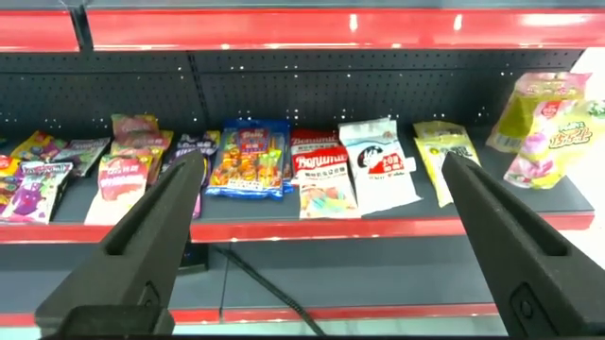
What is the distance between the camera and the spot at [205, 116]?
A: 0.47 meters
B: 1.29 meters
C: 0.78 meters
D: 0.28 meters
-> C
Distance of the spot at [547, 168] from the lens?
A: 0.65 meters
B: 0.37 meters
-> A
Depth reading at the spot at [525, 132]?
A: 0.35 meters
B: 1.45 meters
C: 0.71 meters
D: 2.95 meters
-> C
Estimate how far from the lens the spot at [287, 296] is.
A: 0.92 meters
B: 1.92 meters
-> A
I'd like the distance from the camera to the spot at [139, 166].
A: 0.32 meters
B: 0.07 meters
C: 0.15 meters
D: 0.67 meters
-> D
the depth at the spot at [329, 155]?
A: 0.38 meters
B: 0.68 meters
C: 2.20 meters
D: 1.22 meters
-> B
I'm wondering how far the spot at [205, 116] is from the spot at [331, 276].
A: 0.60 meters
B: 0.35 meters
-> A
